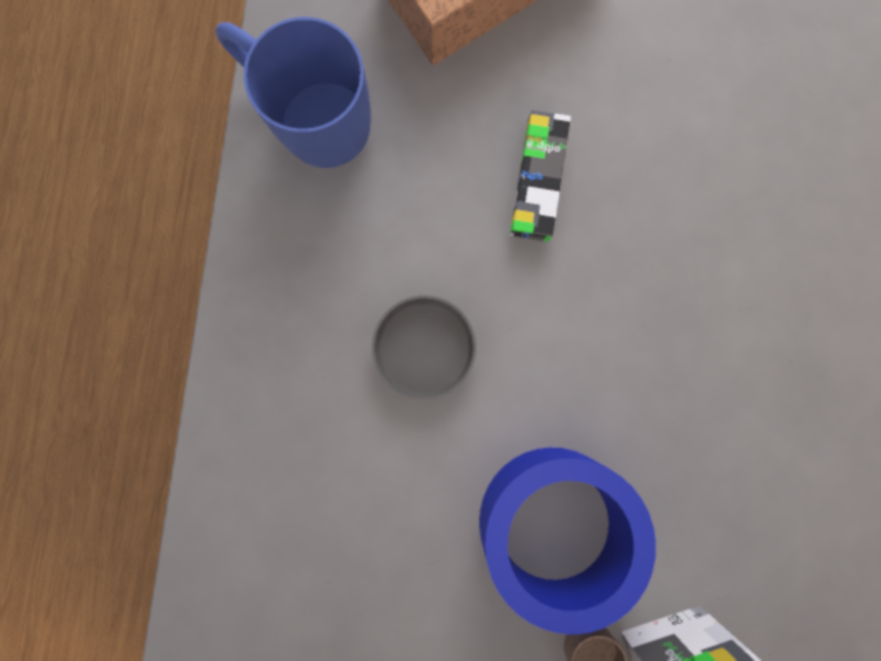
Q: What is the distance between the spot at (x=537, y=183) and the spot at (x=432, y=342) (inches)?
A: 5.2
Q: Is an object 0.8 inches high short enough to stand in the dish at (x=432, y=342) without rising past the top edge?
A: no
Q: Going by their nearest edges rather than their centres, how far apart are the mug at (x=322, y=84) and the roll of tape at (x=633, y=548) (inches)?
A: 9.4
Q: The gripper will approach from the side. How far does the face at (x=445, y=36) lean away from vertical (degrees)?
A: 0
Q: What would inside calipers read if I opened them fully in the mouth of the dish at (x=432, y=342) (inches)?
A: 2.6
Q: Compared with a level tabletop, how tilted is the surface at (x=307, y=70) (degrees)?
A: 84
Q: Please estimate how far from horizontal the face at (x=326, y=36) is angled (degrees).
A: 90
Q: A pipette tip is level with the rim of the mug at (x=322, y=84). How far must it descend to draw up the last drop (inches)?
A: 2.6
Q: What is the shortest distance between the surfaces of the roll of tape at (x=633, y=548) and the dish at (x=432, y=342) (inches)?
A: 2.5
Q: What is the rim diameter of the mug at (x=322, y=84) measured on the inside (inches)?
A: 2.7
